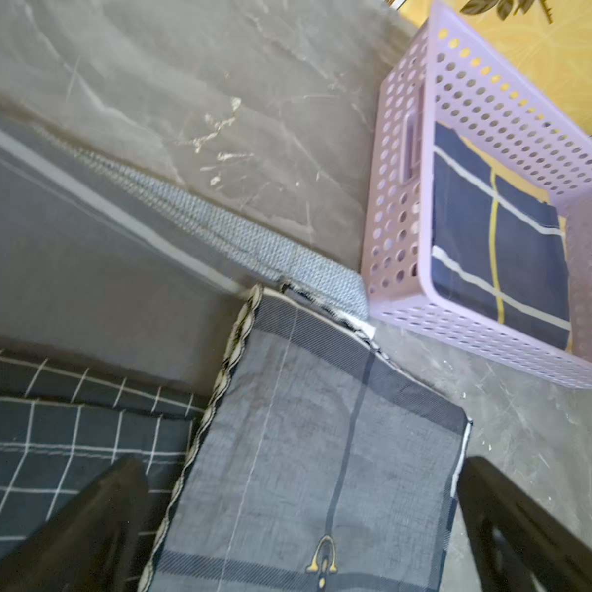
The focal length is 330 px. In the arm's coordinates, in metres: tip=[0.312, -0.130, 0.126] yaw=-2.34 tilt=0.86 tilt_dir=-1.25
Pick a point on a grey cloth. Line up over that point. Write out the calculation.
Grey cloth: at (315, 500)
Where the gripper would land: (217, 434)
Gap right in the image ≈ 0.066 m
Gap up in the image ≈ -0.041 m
Image right, in the arm's axes = (cos(yaw), sin(yaw)) = (cos(-2.34), sin(-2.34)) = (-0.696, -0.718)
Image up, in the arm's axes = (-sin(yaw), cos(yaw)) = (0.718, -0.696)
Move = gap right * image right + gap up * image up = 0.066 * (-0.696, -0.718) + (-0.041) * (0.718, -0.696) = (-0.075, -0.019) m
New position = tip + move = (0.312, -0.130) + (-0.075, -0.019) = (0.237, -0.149) m
Distance to move = sqrt((-0.075)^2 + (-0.019)^2) = 0.077 m
Already lined up (within 0.02 m)? 0.077 >= 0.02, so no
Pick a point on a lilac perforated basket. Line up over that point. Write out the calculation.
Lilac perforated basket: at (454, 85)
Where the gripper would land: (217, 434)
Gap right in the image ≈ 0.226 m
Gap up in the image ≈ 0.303 m
Image right, in the arm's axes = (cos(yaw), sin(yaw)) = (cos(-2.34), sin(-2.34)) = (-0.696, -0.718)
Image up, in the arm's axes = (-sin(yaw), cos(yaw)) = (0.718, -0.696)
Move = gap right * image right + gap up * image up = 0.226 * (-0.696, -0.718) + 0.303 * (0.718, -0.696) = (0.060, -0.373) m
New position = tip + move = (0.312, -0.130) + (0.060, -0.373) = (0.372, -0.503) m
Distance to move = sqrt(0.060^2 + (-0.373)^2) = 0.378 m
Already lined up (within 0.02 m)? 0.378 >= 0.02, so no
